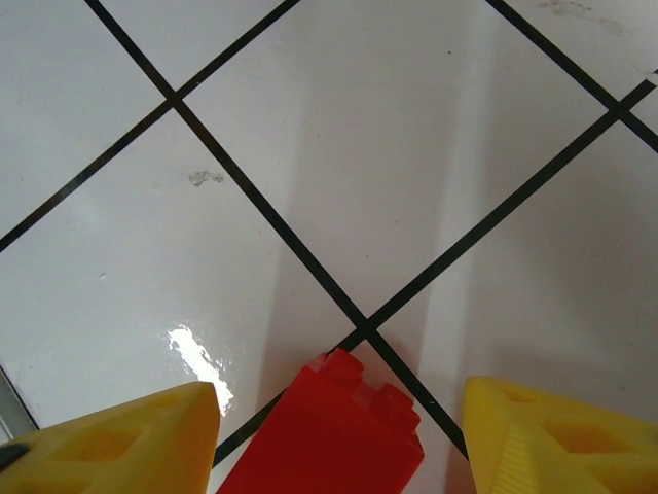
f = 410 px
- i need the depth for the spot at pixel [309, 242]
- 12.5 cm.
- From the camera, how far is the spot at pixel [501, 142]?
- 12.3 cm.
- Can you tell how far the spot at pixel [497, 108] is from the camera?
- 12.5 cm.
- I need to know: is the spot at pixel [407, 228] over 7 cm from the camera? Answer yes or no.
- Yes.
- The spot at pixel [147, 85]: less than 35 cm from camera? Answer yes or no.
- Yes.
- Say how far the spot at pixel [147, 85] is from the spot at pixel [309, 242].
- 8.0 cm.
